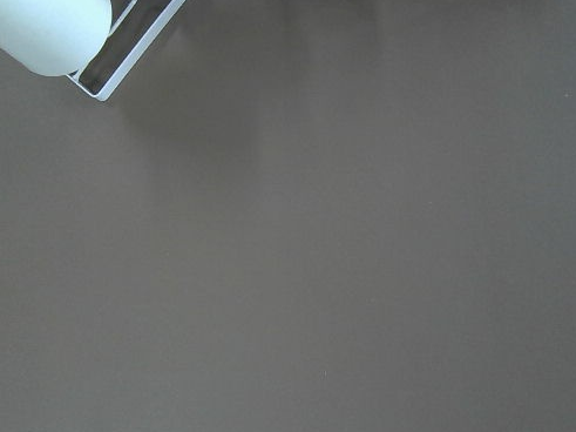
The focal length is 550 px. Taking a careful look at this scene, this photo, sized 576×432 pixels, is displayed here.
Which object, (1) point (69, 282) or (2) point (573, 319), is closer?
(2) point (573, 319)

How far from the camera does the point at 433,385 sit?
0.396 meters

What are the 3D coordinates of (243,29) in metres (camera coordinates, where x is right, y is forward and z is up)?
(-0.035, 0.424, 0.146)

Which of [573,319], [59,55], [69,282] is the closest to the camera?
[59,55]

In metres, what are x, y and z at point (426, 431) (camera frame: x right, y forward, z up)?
(0.099, 0.395, -0.154)

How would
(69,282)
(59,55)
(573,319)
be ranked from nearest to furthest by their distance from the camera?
(59,55)
(573,319)
(69,282)

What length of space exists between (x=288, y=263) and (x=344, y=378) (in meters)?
0.094

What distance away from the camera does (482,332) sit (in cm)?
39.3

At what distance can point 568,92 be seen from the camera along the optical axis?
0.391 metres

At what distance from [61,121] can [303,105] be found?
198 mm

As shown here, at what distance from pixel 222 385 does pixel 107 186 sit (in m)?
0.180

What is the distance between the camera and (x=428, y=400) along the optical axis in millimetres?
396

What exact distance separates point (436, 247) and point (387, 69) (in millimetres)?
137

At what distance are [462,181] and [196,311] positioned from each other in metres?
0.222

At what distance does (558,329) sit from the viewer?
0.386 m

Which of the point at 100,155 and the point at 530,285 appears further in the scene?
the point at 100,155

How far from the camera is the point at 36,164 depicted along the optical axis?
0.442m

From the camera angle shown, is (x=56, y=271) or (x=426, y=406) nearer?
(x=426, y=406)

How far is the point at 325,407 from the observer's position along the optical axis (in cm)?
40.5

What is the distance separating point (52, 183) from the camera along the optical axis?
1.443ft

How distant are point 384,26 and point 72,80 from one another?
247 millimetres

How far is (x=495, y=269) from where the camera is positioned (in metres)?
0.393

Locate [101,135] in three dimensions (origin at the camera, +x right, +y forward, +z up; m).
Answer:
(-0.150, 0.436, 0.065)
